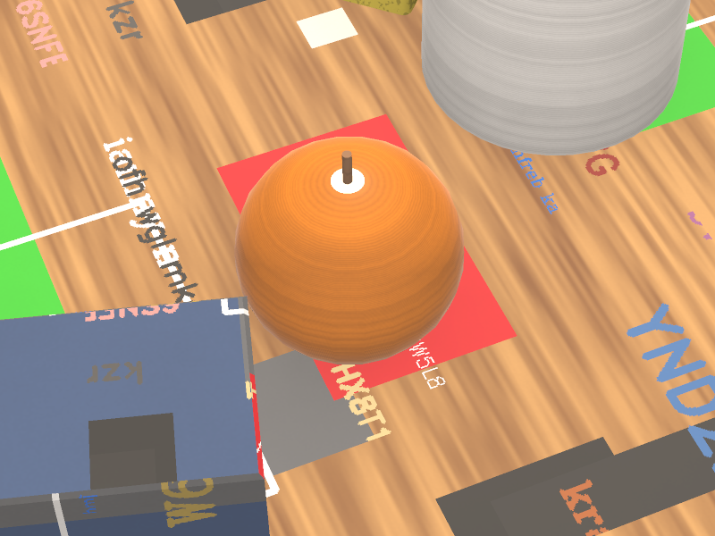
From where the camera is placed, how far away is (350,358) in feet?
1.690

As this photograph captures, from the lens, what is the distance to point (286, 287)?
50.2 cm

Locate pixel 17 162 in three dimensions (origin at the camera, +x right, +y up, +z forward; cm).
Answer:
(-10.1, 3.1, 58.5)

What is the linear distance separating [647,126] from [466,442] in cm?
12.7

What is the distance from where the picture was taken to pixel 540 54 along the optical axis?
1.810 feet

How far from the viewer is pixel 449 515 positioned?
0.507m

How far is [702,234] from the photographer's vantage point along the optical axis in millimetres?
564

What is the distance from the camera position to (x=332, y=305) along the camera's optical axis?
499 mm

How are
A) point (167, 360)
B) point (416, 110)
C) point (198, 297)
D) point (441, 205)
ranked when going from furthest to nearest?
1. point (416, 110)
2. point (198, 297)
3. point (441, 205)
4. point (167, 360)

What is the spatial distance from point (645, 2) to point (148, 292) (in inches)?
6.30

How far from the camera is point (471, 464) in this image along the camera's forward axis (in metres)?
0.516

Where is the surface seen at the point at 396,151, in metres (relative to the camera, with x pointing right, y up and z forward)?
(0.010, 0.031, 0.517)

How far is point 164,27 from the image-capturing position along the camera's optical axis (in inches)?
24.39

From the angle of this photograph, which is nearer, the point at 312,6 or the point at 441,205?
the point at 441,205

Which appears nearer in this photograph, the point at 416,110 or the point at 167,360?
the point at 167,360

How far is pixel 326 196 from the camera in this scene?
1.644 ft

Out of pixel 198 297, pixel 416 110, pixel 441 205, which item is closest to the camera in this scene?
pixel 441 205

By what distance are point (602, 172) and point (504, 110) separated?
3.5 centimetres

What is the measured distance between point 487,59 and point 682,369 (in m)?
0.104

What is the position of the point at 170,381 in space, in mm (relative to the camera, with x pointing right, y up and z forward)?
(-31, -19, 326)

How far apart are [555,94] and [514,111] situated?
0.049 ft

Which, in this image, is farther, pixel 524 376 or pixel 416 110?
pixel 416 110

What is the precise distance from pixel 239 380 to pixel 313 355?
0.626ft
